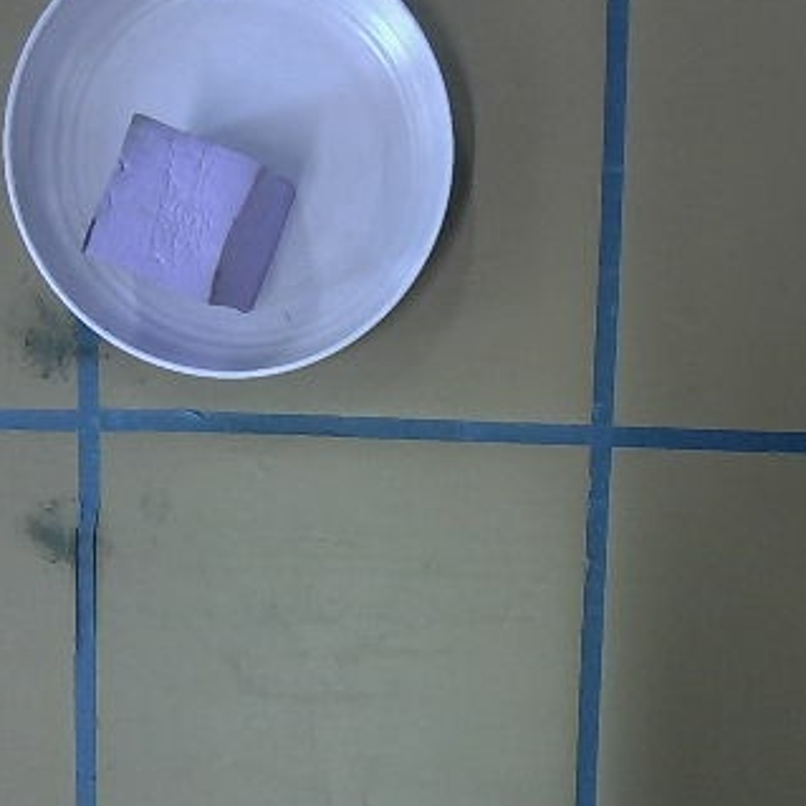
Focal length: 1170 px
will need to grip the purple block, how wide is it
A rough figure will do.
7 centimeters.

